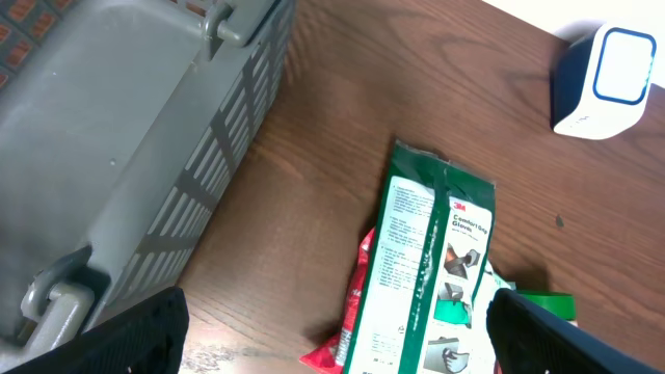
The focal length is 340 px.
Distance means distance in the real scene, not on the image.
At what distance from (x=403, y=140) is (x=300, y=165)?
13.4cm

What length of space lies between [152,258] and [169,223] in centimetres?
2.3

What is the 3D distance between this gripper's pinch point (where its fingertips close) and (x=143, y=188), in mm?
132

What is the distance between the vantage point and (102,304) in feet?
0.525

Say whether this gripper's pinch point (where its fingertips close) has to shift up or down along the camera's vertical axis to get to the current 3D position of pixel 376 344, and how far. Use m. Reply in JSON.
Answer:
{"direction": "down", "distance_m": 0.115}

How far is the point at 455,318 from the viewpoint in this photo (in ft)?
1.132

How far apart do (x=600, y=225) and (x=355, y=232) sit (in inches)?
13.17

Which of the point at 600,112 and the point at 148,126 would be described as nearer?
the point at 148,126

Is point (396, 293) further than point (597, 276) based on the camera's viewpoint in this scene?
No

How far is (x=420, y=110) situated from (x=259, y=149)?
0.211m

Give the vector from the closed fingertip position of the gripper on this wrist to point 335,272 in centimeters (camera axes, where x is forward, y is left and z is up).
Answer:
(28.5, -0.1, -6.2)

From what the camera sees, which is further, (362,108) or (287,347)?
(362,108)

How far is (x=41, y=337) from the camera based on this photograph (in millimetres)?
143

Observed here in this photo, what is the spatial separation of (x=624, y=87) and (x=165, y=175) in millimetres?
510

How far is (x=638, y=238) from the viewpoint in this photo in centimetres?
45.2

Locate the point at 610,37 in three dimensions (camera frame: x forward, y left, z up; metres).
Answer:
(0.397, -0.328, 0.178)

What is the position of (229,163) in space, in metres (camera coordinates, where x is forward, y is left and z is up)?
(0.294, 0.092, 0.021)

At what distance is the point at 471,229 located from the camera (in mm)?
373

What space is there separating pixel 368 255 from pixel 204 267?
0.578 ft

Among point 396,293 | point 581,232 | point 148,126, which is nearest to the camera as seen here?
point 396,293

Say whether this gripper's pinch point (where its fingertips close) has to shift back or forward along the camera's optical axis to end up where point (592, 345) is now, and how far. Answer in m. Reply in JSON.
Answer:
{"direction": "back", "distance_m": 0.033}

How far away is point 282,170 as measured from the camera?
39.2 centimetres

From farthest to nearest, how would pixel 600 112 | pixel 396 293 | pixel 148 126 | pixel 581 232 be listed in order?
pixel 581 232 > pixel 600 112 > pixel 148 126 > pixel 396 293

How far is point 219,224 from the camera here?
37.0 cm

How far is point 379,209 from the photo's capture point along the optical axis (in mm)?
366

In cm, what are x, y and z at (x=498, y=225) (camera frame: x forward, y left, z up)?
(42.3, -20.6, -4.8)

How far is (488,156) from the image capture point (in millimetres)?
440
